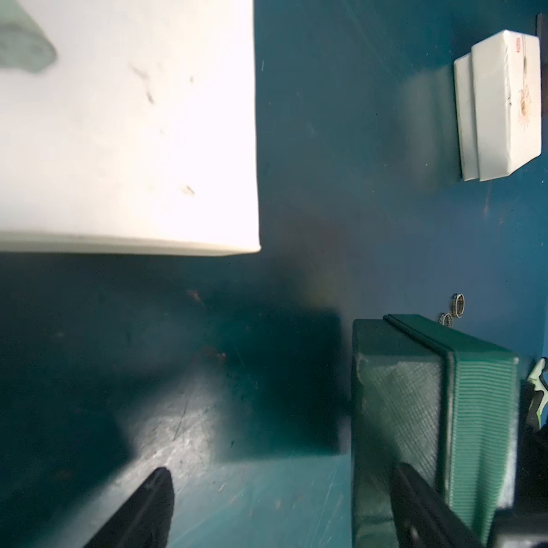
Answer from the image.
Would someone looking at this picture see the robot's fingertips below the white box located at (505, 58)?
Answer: Yes.
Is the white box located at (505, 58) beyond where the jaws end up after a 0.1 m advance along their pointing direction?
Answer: yes
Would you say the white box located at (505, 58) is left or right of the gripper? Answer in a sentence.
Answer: In the photo, the white box located at (505, 58) is found to the right of the gripper.
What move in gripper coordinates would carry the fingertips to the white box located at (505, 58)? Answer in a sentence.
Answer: The hand-frame displacement from the fingertips to the white box located at (505, 58) is 0.147 m to the right, 0.125 m up and 0.185 m forward.
